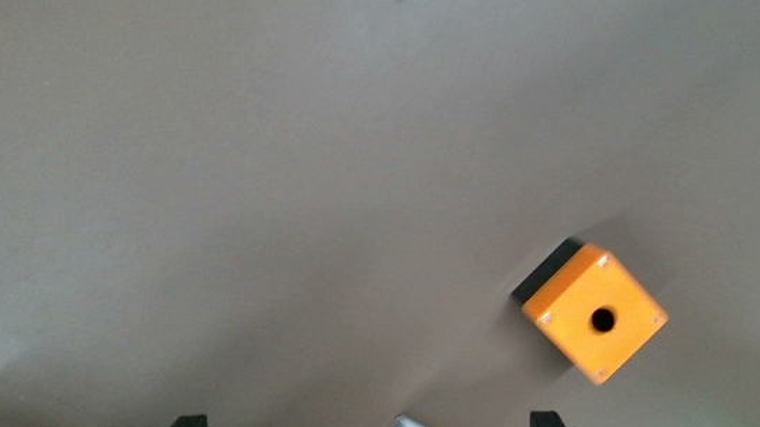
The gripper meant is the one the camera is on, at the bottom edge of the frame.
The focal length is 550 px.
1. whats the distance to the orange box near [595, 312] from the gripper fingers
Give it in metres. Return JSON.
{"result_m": 0.293}
